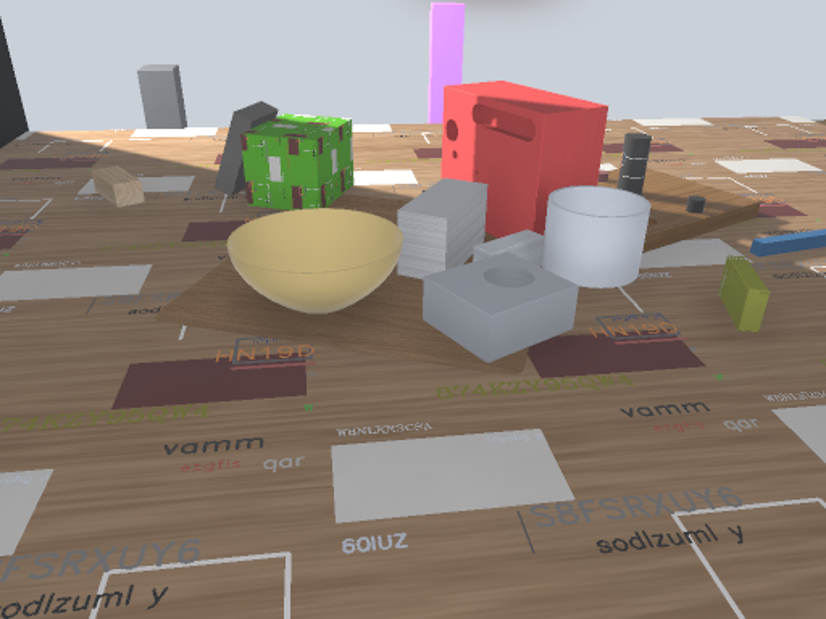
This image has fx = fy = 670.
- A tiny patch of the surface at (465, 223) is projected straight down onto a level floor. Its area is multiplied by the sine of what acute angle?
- 0°
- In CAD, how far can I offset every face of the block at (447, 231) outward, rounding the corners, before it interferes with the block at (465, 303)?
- 43 millimeters
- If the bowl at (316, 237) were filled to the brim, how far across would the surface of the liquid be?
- 139 millimeters
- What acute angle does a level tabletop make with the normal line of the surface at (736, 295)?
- 0°
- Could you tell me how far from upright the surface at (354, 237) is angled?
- 31°
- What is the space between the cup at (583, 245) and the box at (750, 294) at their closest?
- 70 millimeters
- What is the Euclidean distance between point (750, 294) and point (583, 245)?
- 139 millimeters
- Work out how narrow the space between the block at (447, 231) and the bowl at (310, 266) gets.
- 13 millimeters
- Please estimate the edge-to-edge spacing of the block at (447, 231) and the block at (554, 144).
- 19 millimeters
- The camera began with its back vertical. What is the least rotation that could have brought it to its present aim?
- 28°
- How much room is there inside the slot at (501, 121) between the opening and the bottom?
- 11 millimeters
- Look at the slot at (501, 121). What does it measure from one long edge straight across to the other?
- 21 millimeters
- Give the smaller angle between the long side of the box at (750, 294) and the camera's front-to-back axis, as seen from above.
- 9°
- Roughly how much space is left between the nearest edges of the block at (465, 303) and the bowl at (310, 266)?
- 26 millimeters
